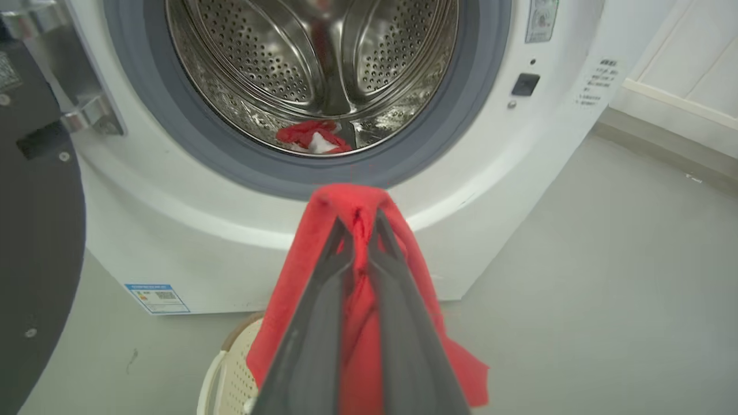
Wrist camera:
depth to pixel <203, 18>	53.5 cm
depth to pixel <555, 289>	68.0 cm
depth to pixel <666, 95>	129.9 cm
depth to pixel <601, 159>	115.1 cm
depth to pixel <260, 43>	57.9 cm
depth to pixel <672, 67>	122.6 cm
